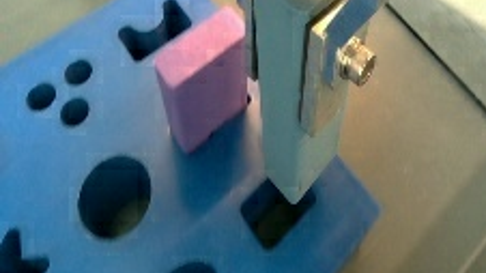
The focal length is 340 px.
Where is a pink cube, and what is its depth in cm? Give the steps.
Pixel: (201, 76)
Edge pixels: (180, 40), (233, 115)
Span in the image = sqrt((233 - 180)^2 + (115 - 40)^2) = 92 px
Real span: about 5.4 cm
Depth = focal length * real span / span in the image = 340 * 5.4 / 92 = 20.0 cm
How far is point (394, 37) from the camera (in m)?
0.34
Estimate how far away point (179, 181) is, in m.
0.21
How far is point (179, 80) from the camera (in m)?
0.18
